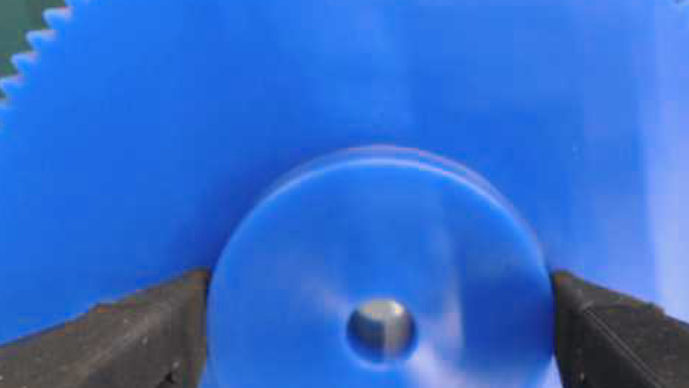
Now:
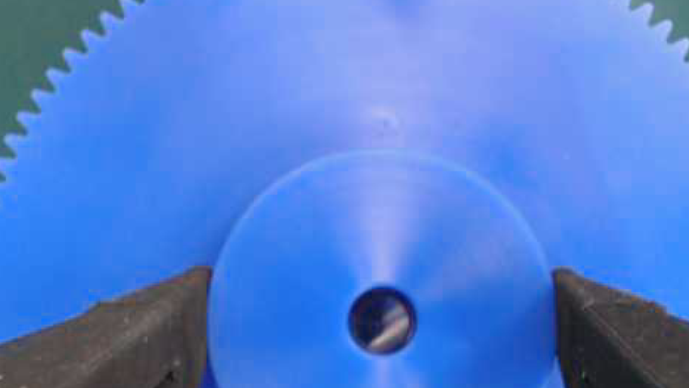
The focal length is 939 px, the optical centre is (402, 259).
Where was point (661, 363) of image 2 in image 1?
on the gripper
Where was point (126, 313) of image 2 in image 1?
on the gripper
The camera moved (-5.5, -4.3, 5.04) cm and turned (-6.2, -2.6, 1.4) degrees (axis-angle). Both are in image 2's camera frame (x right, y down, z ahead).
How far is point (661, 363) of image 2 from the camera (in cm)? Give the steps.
Match in image 1: it moves with the camera, so can't triangulate
Depth ≈ 11.4 cm
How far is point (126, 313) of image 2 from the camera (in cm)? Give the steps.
Match in image 1: it moves with the camera, so can't triangulate
Depth ≈ 13.7 cm
